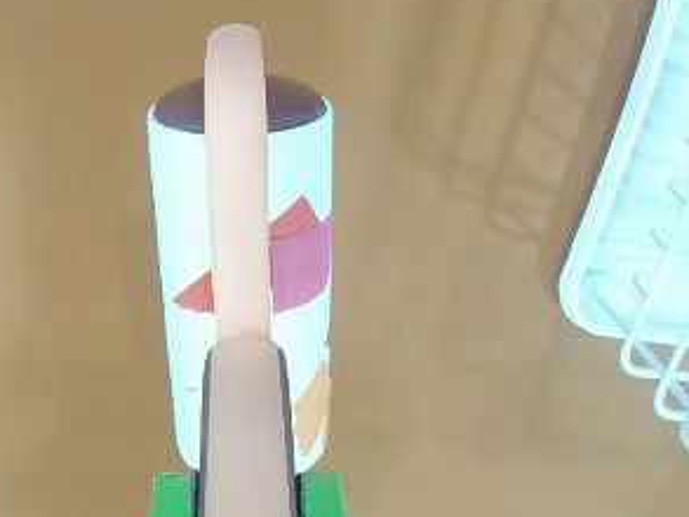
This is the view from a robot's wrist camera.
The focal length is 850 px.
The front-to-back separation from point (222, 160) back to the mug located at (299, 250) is 3.1 cm.
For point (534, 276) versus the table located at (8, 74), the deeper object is point (534, 276).
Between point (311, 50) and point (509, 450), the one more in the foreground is point (311, 50).
